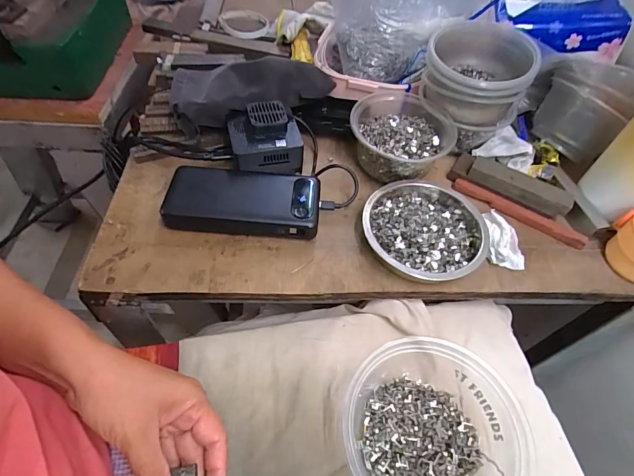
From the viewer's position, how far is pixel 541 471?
31.4 cm

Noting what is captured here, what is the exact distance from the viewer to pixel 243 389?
32.8cm

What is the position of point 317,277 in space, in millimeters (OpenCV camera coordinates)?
(1, 38, 371)

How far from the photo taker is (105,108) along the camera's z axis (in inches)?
22.60

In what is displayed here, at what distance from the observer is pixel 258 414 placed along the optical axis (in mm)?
318

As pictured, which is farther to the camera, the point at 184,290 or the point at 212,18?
the point at 212,18

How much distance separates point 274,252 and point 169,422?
0.174 metres

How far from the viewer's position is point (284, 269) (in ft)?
1.228

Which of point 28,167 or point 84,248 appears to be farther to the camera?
point 84,248

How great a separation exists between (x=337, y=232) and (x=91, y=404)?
10.17 inches

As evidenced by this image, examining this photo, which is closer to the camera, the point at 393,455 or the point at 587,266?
the point at 393,455

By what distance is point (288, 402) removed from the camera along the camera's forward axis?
325 millimetres

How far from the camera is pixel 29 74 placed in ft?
1.739

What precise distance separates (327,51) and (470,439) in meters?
0.501

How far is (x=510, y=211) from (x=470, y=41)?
0.678ft

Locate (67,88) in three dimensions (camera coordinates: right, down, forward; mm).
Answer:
(-366, -219, 562)

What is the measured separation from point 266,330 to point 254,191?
144 millimetres

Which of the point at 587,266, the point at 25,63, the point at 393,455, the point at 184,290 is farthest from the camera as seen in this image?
the point at 25,63

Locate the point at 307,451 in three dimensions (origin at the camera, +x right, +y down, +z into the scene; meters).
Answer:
(-0.008, 0.168, 0.302)

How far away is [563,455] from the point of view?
0.326m

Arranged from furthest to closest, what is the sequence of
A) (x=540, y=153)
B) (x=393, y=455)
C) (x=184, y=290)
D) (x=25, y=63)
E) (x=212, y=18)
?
(x=212, y=18) → (x=25, y=63) → (x=540, y=153) → (x=184, y=290) → (x=393, y=455)

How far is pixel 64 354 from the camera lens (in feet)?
0.851

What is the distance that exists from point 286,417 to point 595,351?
17.36 inches
